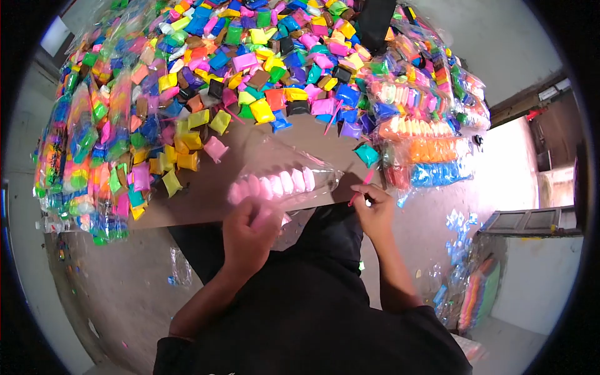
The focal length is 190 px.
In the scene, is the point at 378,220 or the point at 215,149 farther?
the point at 215,149

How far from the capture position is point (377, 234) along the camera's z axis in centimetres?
35.0

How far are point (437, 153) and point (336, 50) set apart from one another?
1.347 ft

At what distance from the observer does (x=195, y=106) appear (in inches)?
17.50

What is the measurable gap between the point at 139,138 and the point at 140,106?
0.358 ft

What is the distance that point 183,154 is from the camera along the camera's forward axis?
433 millimetres

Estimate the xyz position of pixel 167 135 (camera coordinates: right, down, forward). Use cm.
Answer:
(-34.6, -13.6, 41.9)

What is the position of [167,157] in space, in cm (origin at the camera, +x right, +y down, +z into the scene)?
(-32.2, -7.2, 39.9)

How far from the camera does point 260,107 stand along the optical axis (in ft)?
1.438

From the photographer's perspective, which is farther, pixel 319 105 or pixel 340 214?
pixel 340 214

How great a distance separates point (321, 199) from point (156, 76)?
58.2cm

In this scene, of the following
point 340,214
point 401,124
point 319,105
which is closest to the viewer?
point 401,124

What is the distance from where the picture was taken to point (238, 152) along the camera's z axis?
468mm

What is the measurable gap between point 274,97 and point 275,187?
0.736 feet

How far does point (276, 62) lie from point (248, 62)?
90mm

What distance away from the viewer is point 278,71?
1.454ft

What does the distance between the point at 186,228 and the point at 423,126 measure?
70.7 centimetres

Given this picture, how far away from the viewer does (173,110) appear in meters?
0.417

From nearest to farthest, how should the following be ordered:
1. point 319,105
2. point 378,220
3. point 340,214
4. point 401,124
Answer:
point 378,220 → point 401,124 → point 319,105 → point 340,214

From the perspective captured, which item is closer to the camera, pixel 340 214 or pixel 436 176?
pixel 436 176

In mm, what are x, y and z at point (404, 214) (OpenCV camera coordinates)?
(749, 196, 1172)

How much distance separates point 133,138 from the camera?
36.9cm

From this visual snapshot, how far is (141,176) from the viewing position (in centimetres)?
38.1
